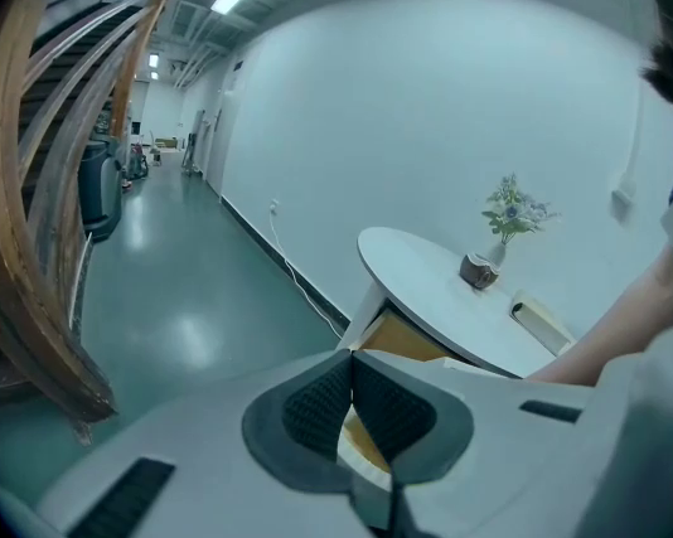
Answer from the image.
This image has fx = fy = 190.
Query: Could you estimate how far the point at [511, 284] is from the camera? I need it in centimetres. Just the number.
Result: 57.7
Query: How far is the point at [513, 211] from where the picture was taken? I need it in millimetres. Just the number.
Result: 354
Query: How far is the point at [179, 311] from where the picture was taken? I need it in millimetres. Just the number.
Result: 876
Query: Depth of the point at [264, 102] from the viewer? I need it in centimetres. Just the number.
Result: 134.7
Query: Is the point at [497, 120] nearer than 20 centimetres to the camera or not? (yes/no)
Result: No
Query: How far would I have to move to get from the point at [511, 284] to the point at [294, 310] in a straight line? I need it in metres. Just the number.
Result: 1.152
